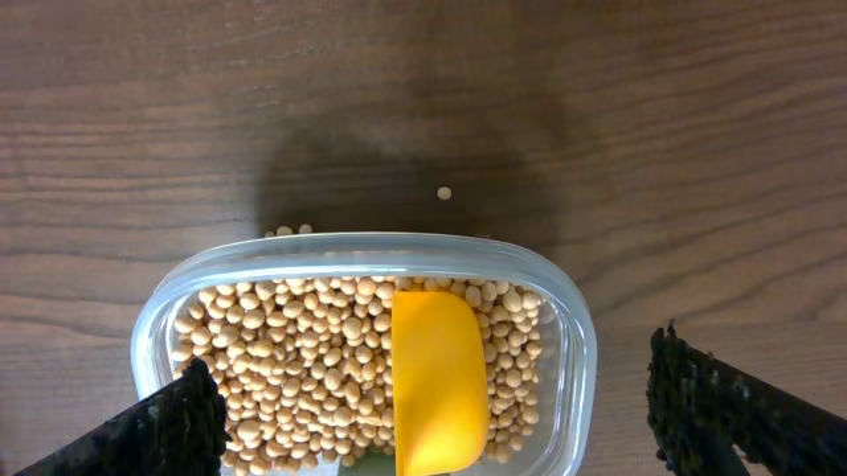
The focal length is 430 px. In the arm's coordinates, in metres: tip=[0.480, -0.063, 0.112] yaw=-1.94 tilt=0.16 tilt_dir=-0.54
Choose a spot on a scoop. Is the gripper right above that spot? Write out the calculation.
Scoop: pixel (437, 341)
Spot straight below the gripper: (415, 281)
Gap right in the picture ≈ 0.008 m
Gap up in the picture ≈ -0.014 m
Picture right, in the arm's axes = (cos(yaw), sin(yaw)) = (cos(-1.94), sin(-1.94)) = (-0.361, -0.933)
Picture up, in the arm's axes = (-sin(yaw), cos(yaw)) = (0.933, -0.361)
Move = gap right × picture right + gap up × picture up = 0.008 × (-0.361, -0.933) + (-0.014) × (0.933, -0.361) = (-0.016, -0.002) m
Goal = tip + move = (0.480, -0.063) + (-0.016, -0.002) = (0.464, -0.065) m
Distance to move = √((-0.016)² + (-0.002)²) = 0.016 m
Lined up (within 0.02 m)? 0.016 < 0.02, so yes
